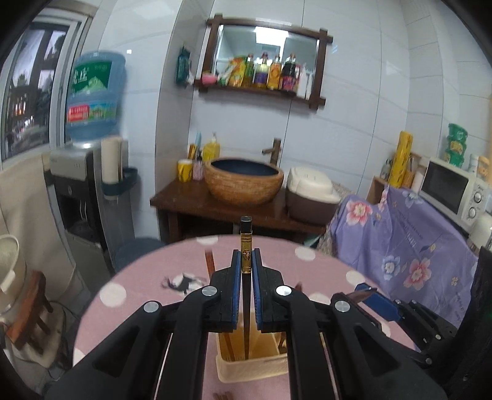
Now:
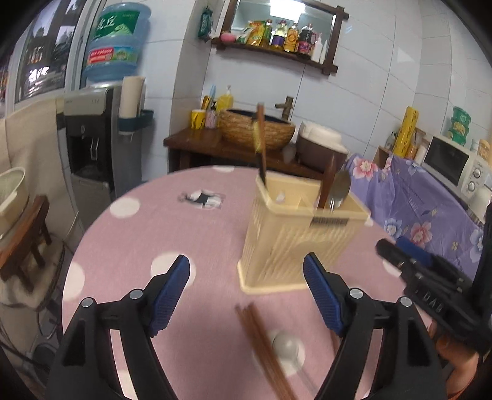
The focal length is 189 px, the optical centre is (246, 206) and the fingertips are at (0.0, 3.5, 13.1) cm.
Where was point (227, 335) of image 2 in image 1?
out of view
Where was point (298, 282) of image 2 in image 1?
[272, 372]
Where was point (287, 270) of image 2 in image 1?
[261, 368]
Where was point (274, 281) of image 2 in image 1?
[250, 374]
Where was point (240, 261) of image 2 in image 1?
[217, 356]
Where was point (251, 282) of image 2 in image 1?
[227, 376]
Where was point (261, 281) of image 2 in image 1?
[237, 375]
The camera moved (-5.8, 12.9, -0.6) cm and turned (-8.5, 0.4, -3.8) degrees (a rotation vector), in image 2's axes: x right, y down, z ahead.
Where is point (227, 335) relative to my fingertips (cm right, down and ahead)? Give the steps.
Match in image 1: out of view, so can't triangulate
Depth by eye ≈ 19.5 cm
Right of the camera ≈ -2.3 cm
Down from the camera ≈ 16.0 cm
From the fingertips = (right, down, depth) − fingertips = (-2.3, 16.0, 19.5) − (0.0, 3.5, 13.1) = (-2.3, 12.5, 6.4) cm
Would closing now pinch that exact spot? no
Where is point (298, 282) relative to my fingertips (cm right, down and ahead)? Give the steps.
Match in image 1: (272, 372)
Lens distortion: too large to triangulate
Depth by eye ≈ 26.7 cm
Right of the camera ≈ 8.0 cm
Down from the camera ≈ 11.6 cm
From the fingertips = (right, down, depth) − fingertips = (8.0, 11.6, 26.7) − (0.0, 3.5, 13.1) = (8.0, 8.1, 13.6) cm
Would closing now pinch that exact spot? no
